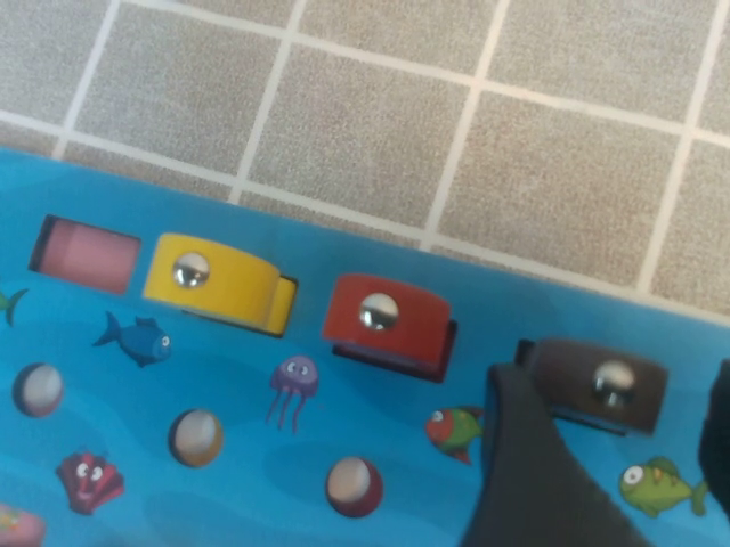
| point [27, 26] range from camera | 183 millimeters |
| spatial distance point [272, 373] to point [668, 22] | 122 millimeters |
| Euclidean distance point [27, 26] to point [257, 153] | 73 millimeters |
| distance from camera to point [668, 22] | 161 millimeters |
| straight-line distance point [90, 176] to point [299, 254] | 55 millimeters |
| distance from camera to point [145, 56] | 176 millimeters |
